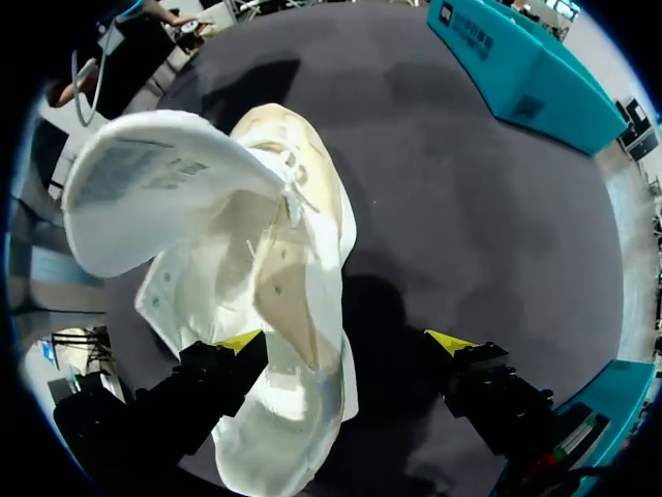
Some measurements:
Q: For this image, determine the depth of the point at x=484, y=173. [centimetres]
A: About 18.6 centimetres
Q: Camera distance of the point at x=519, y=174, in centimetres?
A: About 18.3 centimetres
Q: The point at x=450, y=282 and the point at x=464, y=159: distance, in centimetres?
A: About 12.9 centimetres
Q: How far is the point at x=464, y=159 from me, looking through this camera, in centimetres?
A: About 18.9 centimetres
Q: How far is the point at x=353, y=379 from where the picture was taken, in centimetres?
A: About 15.9 centimetres
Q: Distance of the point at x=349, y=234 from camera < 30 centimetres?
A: Yep
